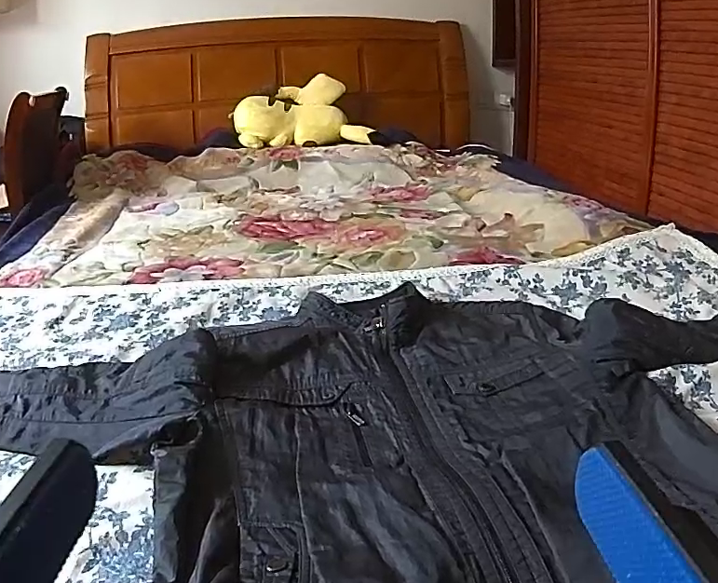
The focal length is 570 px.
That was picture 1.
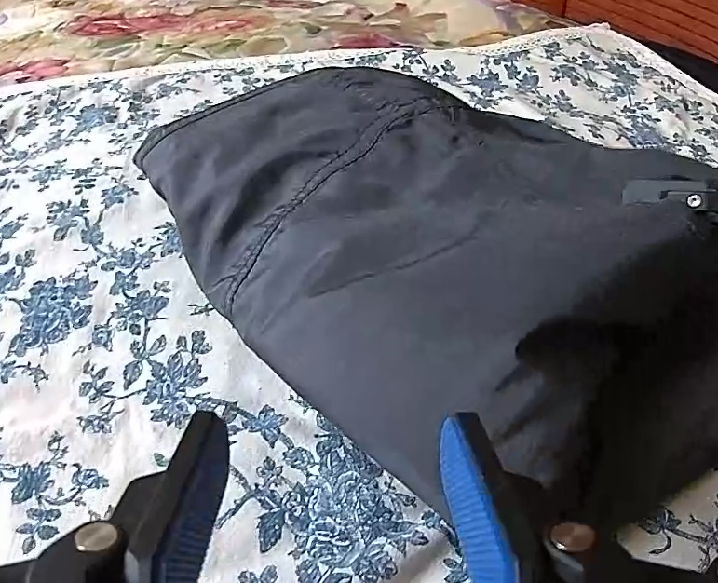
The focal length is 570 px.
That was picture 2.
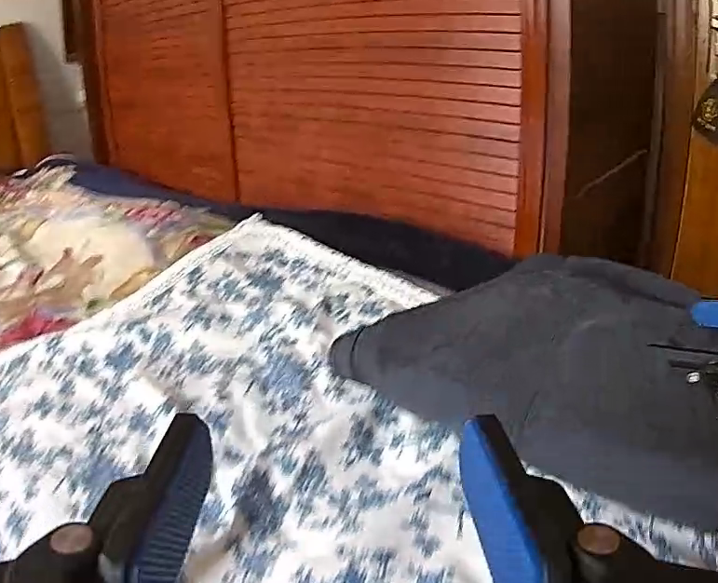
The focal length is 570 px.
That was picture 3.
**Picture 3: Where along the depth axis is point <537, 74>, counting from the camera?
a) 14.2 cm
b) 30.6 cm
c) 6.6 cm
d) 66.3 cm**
d

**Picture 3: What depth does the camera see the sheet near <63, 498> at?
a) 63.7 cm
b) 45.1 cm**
b

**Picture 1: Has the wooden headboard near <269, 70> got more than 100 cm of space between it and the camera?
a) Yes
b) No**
a

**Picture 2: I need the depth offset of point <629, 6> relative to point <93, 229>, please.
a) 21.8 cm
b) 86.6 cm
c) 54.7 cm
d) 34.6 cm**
c

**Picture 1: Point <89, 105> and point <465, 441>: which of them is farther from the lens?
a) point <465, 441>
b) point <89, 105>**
b

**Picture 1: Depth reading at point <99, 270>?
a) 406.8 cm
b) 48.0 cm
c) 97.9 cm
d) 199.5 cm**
c

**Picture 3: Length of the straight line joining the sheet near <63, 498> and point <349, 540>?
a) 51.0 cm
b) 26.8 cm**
b

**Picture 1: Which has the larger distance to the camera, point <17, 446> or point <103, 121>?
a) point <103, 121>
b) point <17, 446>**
a

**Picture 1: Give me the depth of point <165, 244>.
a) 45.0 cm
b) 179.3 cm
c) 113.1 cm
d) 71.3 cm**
c

